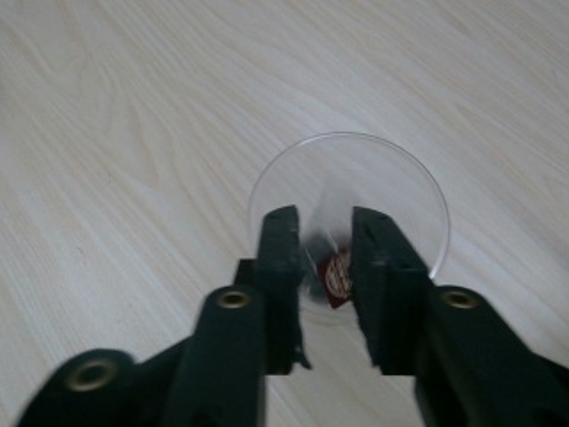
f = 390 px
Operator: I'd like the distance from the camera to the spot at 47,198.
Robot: 0.248 metres
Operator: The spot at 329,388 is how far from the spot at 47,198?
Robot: 0.207 metres
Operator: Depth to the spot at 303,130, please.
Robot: 0.258 metres
